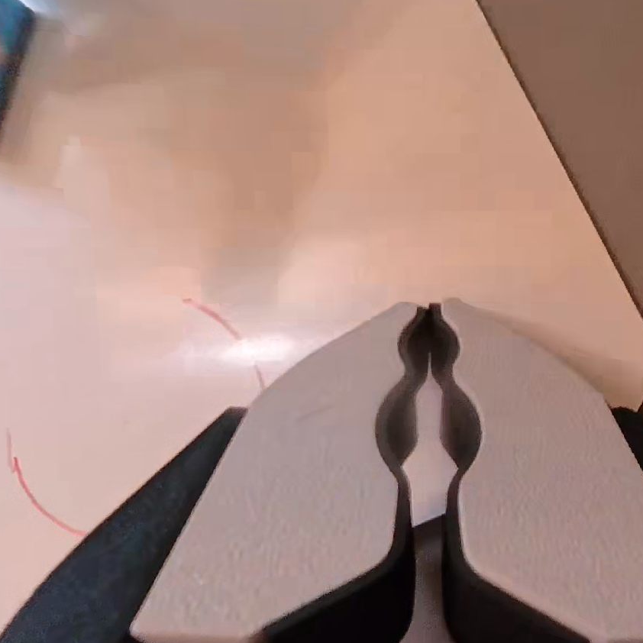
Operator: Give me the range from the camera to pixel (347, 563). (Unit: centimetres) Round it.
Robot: Approx. 7 centimetres
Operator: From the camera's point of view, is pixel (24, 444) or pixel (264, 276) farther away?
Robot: Pixel (24, 444)
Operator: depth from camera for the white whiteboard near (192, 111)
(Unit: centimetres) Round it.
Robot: Approx. 19 centimetres
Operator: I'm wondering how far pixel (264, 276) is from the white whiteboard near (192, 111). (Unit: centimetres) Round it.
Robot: Approx. 5 centimetres
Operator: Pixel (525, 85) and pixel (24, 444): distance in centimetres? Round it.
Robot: Approx. 17 centimetres
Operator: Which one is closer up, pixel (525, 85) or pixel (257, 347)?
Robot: Pixel (525, 85)
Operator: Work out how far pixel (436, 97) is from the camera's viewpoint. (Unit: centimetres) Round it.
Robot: Approx. 15 centimetres
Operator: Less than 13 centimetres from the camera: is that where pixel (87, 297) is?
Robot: Nope
